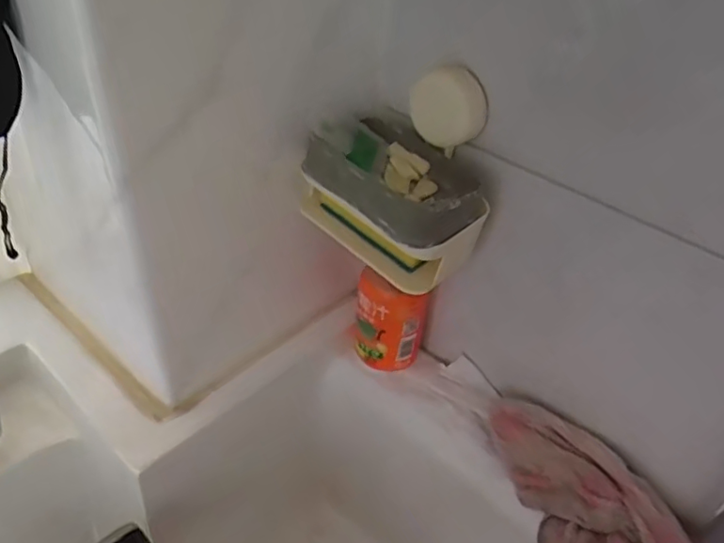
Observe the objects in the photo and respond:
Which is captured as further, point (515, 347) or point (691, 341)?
point (515, 347)

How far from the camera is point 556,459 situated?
18.89 inches

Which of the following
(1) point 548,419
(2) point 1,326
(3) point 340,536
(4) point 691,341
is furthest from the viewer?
(3) point 340,536

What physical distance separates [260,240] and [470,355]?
23.2cm

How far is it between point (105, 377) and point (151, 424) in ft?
0.234

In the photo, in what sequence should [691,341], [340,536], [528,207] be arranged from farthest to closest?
[340,536]
[528,207]
[691,341]

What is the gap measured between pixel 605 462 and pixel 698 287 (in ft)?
0.554

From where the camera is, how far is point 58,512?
0.545m

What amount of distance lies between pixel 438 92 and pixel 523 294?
18.6cm

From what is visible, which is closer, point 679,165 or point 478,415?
point 679,165

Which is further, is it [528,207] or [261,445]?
[261,445]

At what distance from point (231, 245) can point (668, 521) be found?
0.396 meters

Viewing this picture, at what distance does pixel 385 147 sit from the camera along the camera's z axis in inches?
18.87

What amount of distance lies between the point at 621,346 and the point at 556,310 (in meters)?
0.057

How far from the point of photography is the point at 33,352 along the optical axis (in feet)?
1.847

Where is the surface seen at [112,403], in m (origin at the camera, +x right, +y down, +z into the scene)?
(-0.212, 0.112, 0.508)

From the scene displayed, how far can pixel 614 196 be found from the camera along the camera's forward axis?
51.1 cm

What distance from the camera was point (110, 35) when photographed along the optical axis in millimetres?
318

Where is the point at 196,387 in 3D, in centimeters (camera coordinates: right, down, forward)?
(-14.1, 9.9, 50.8)

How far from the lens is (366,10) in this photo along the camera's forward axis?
1.512ft

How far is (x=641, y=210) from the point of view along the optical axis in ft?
1.550

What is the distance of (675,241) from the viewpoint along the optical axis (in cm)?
39.0

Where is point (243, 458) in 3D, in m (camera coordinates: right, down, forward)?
(-0.135, 0.213, 0.677)
